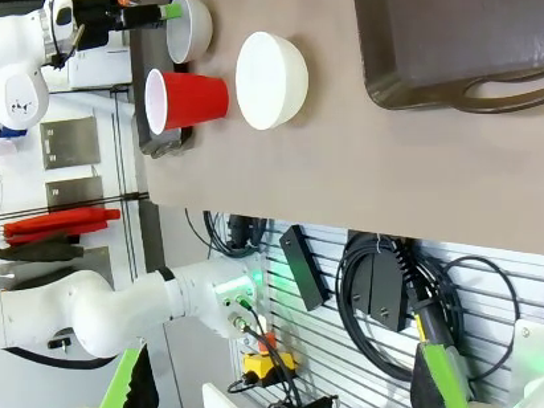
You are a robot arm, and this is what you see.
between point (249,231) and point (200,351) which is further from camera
point (200,351)
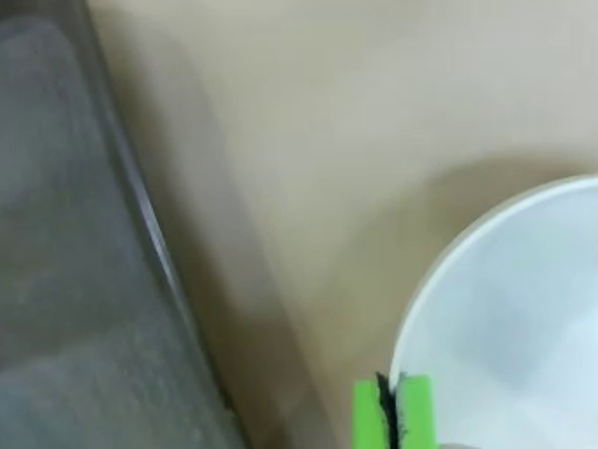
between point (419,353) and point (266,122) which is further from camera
point (266,122)
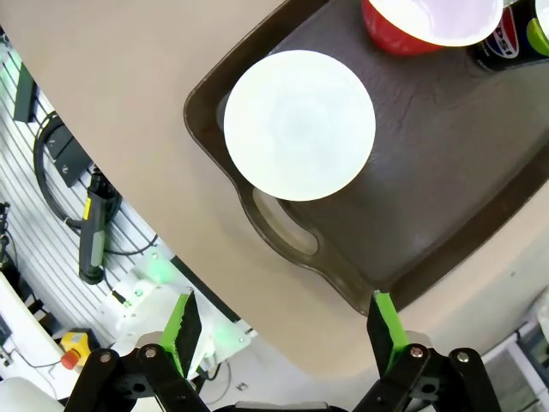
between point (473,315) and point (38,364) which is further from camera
point (473,315)
